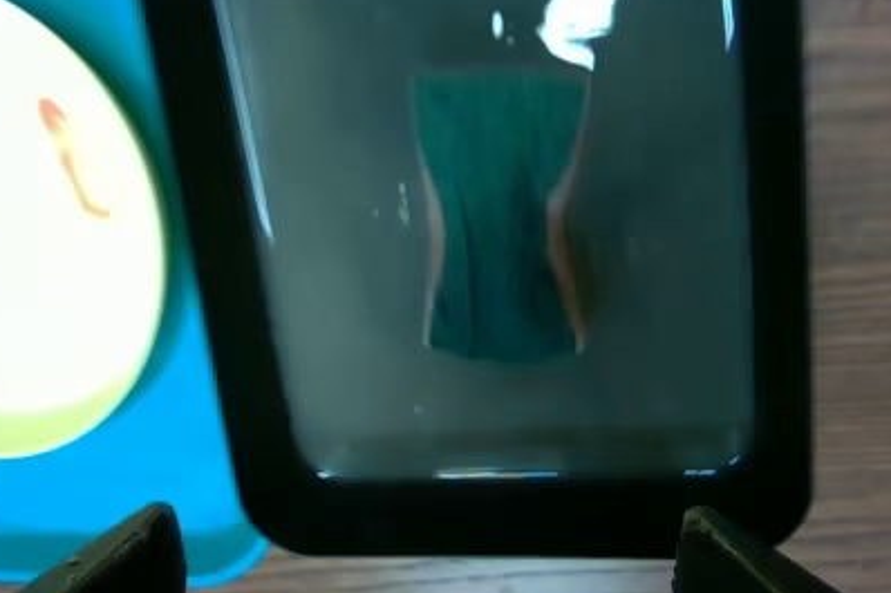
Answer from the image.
- For the gripper to back away from the green sponge, is the correct image-space direction up or down?
A: down B: up
- A
- Is the claw hovering to the right of the green sponge?
A: Yes B: No
- B
- After a forward step of 2.5 inches, would the gripper's fingertips sit short of the green sponge?
A: No B: Yes
- B
